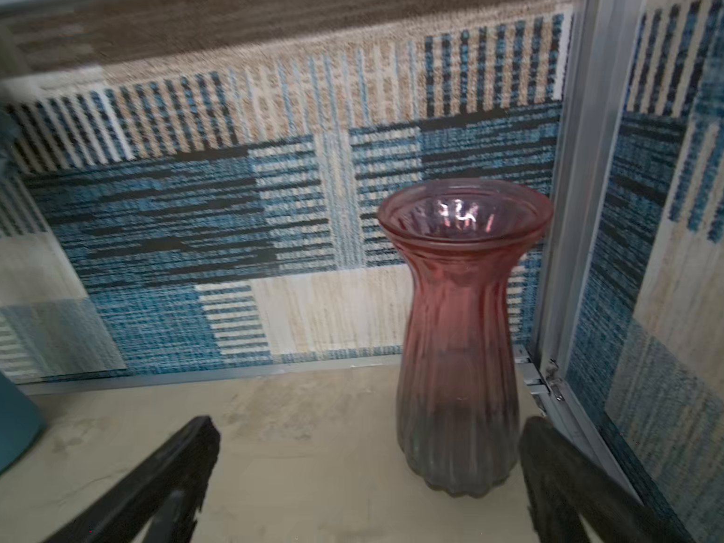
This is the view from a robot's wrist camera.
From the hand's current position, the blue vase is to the left.
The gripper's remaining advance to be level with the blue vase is sixteen centimetres.
